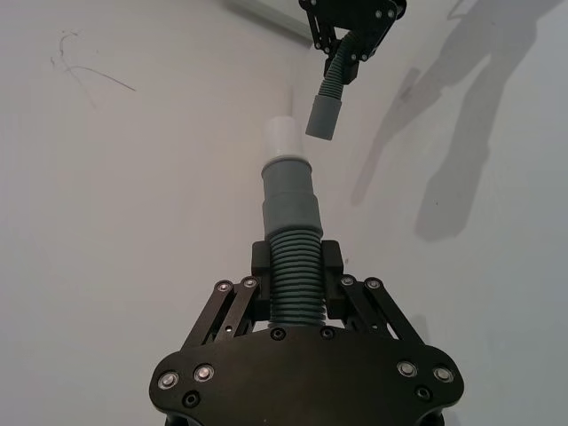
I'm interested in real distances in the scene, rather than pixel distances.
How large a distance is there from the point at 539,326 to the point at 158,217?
0.401 meters

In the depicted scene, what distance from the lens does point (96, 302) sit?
36.5 cm

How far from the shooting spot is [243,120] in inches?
23.57

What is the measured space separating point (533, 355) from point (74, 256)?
0.407 metres

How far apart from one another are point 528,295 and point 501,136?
4.32 inches

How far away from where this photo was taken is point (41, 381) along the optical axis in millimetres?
321

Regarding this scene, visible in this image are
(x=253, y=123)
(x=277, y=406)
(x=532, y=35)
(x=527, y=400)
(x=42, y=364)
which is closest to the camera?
(x=277, y=406)

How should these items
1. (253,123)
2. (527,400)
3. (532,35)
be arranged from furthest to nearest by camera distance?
(253,123) > (532,35) > (527,400)

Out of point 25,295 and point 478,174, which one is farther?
point 25,295

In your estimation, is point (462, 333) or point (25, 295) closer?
point (462, 333)

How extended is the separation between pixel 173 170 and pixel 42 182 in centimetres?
15.8

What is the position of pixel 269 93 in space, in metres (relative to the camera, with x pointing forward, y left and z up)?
(0.640, 0.025, 0.222)

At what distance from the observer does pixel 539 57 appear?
0.226 m

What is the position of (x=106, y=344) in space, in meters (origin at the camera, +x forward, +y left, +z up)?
(0.352, 0.180, -0.133)

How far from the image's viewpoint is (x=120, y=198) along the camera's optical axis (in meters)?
0.432

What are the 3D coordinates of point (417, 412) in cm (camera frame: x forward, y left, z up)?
(9.1, -3.6, -5.2)

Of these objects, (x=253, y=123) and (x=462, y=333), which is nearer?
(x=462, y=333)

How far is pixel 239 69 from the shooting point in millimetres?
624

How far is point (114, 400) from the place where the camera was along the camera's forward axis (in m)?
0.335

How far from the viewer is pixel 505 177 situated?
22.1 centimetres

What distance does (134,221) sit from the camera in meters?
0.427

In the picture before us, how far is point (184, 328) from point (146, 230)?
0.421 feet

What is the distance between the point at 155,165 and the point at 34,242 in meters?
0.175
